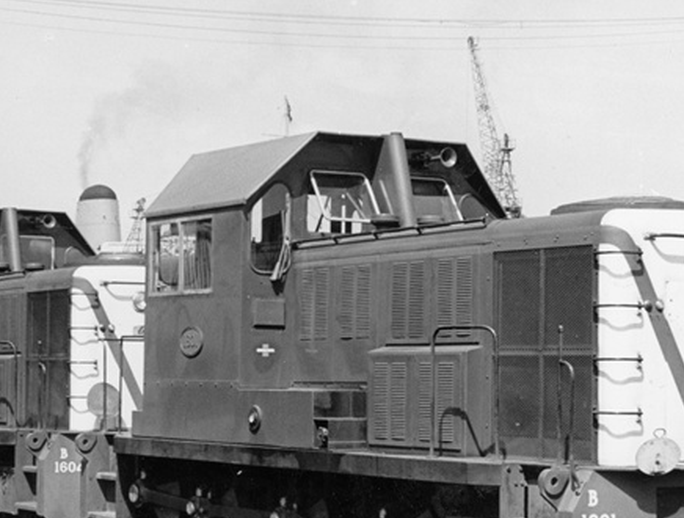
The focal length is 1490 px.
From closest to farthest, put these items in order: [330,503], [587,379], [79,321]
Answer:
[587,379], [330,503], [79,321]

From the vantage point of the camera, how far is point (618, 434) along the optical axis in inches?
418

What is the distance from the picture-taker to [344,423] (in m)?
12.6

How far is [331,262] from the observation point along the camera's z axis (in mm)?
13269

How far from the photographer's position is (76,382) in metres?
17.2

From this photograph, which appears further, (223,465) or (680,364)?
(223,465)

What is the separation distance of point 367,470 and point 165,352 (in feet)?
11.4

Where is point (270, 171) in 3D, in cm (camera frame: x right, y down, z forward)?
(-65, -79, 1345)

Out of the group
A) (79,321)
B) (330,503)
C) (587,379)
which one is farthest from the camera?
(79,321)

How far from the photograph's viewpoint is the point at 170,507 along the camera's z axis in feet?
49.0

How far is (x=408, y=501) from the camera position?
12192mm

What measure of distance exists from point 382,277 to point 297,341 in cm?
123

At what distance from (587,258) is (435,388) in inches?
68.6

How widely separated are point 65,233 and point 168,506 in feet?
20.5

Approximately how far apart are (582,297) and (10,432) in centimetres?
891

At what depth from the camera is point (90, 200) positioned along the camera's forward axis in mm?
22465

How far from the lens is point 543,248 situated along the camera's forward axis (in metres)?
11.3

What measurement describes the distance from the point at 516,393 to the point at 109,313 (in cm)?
723

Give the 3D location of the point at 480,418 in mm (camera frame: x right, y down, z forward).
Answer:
(1078, 1238, 11596)

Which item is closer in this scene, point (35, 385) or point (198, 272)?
point (198, 272)

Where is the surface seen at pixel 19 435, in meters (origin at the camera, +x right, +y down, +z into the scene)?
(-3.80, 2.08, 17.31)

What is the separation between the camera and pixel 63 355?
17415 mm

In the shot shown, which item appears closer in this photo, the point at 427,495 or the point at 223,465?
the point at 427,495
